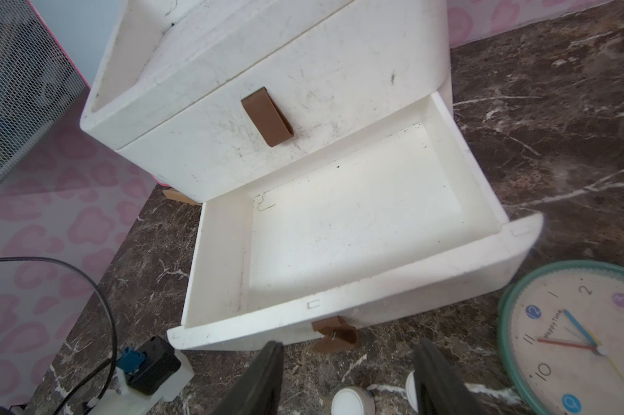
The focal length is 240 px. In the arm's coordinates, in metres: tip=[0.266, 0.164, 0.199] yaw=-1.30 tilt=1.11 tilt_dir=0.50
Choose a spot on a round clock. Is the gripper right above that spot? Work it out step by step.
Round clock: at (600, 337)
Where the gripper would land: (422, 378)
Error right in the picture ≈ 0.136 m
Error up in the picture ≈ 0.022 m
Picture right, in the arm's axes = (cos(yaw), sin(yaw)) = (cos(-1.30), sin(-1.30)) = (0.267, -0.964)
Picture up, in the arm's axes = (-sin(yaw), cos(yaw)) = (0.964, 0.267)
Move = error right · picture right + error up · picture up = 0.136 · (0.267, -0.964) + 0.022 · (0.964, 0.267) = (0.058, -0.125) m
New position = tip + move = (0.266, 0.164) + (0.058, -0.125) = (0.324, 0.039) m
Distance to move = √(0.058² + (-0.125)²) = 0.138 m
Lined up (within 0.02 m)? 0.138 ≥ 0.02, so no
